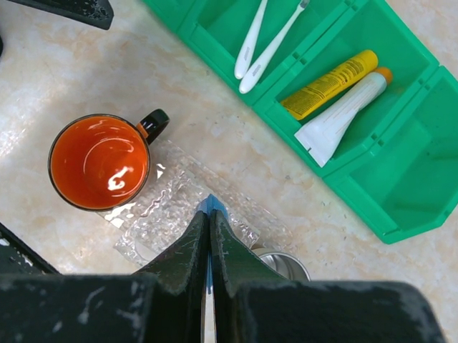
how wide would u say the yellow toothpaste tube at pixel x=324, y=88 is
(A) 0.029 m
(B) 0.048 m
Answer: A
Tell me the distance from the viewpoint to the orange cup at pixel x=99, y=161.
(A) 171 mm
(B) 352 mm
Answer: B
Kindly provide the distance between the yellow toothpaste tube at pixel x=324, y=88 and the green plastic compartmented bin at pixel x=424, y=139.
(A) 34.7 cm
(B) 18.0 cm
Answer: B
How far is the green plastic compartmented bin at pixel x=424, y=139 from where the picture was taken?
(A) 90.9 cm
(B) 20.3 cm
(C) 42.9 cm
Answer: C
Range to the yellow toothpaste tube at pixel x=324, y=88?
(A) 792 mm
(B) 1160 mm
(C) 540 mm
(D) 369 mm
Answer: D
